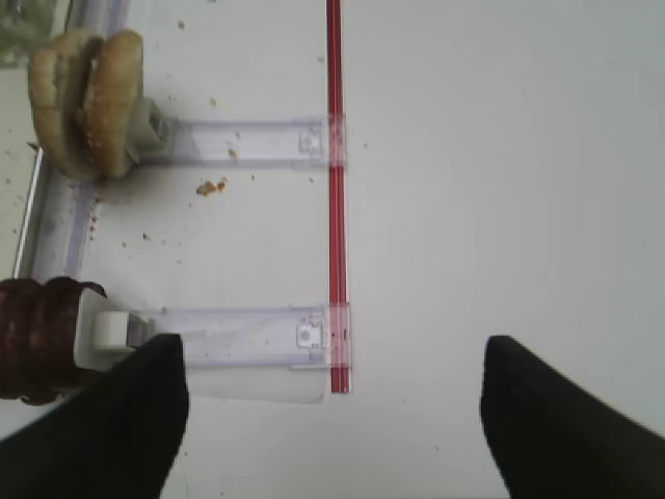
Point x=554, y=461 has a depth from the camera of 8.5 centimeters.
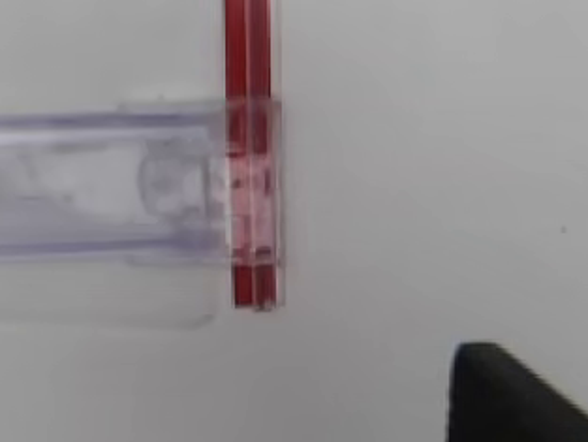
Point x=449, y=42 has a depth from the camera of 20.4 centimeters.
